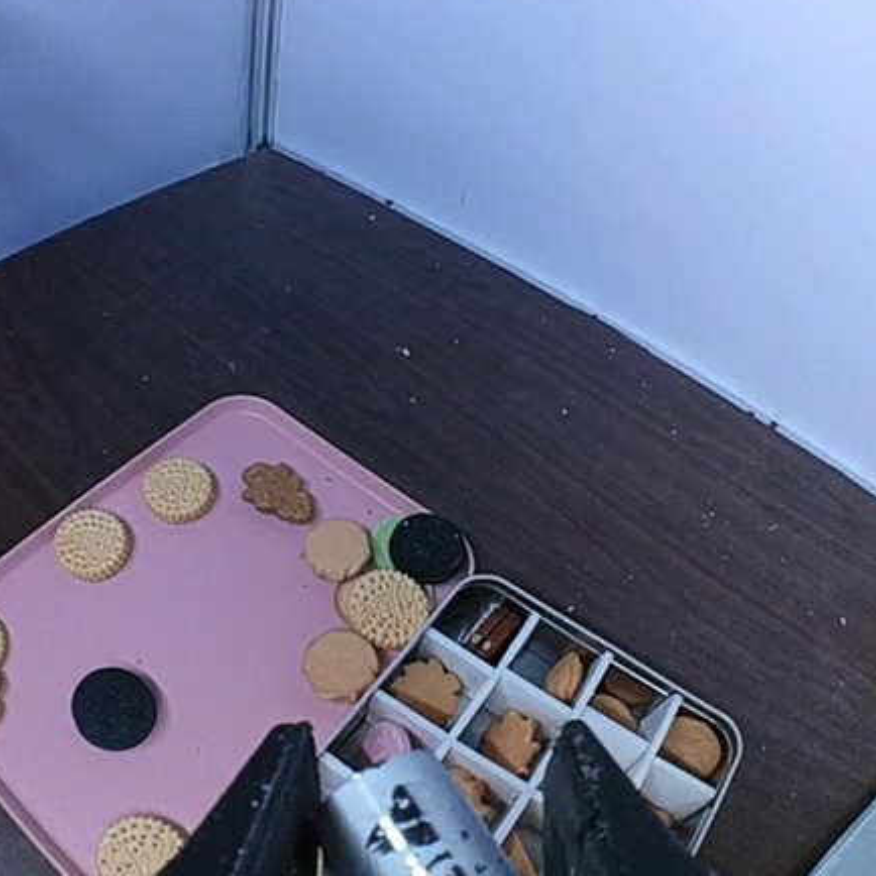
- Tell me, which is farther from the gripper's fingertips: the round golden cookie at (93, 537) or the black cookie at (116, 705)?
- The round golden cookie
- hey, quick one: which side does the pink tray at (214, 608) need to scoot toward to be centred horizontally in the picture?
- Right
